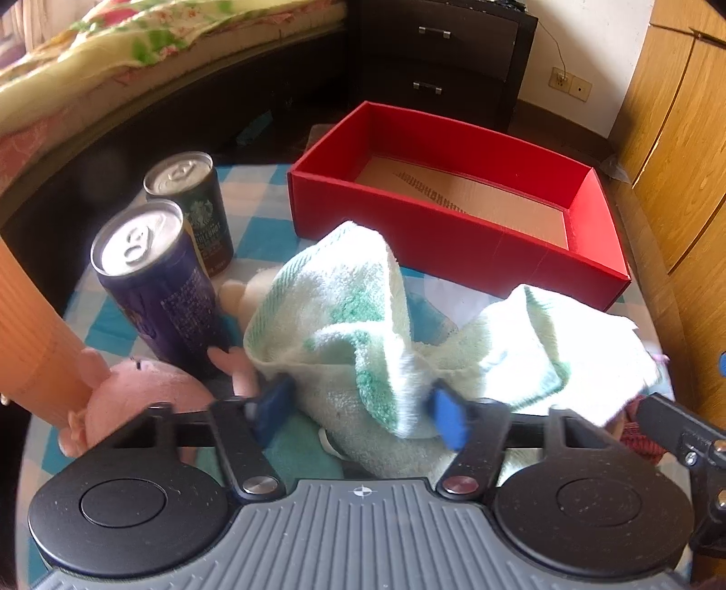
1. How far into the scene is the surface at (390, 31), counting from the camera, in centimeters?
roughly 76.4 cm
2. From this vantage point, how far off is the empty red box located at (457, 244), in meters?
roughly 0.247 m
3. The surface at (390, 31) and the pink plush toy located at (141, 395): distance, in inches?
roughly 42.7 in
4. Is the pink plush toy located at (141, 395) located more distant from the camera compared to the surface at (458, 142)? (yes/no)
no
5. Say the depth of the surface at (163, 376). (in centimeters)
roughly 14.3 cm
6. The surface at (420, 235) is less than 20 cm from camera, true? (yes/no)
no
